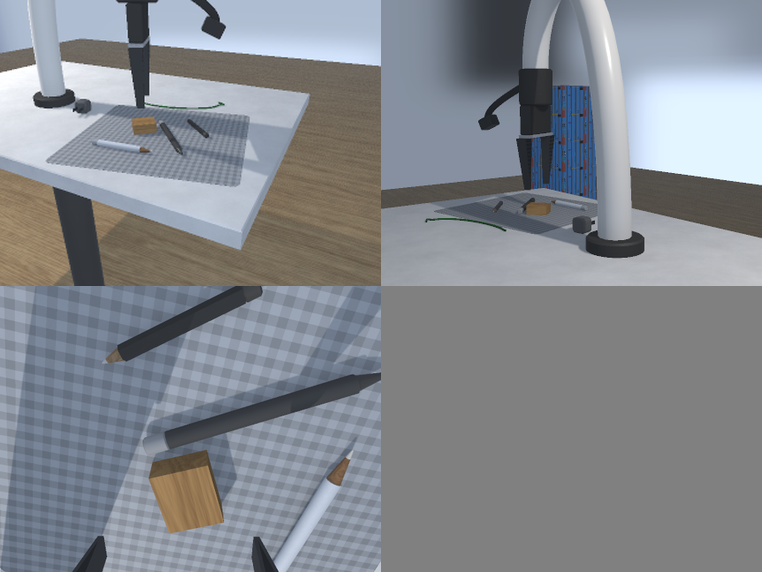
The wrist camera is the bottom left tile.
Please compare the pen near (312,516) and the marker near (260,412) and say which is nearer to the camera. marker
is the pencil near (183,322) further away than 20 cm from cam no
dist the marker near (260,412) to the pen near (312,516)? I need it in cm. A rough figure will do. 8
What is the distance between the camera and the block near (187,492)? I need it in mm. 185
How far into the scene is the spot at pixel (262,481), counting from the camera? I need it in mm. 204
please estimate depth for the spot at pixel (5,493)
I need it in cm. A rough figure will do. 21
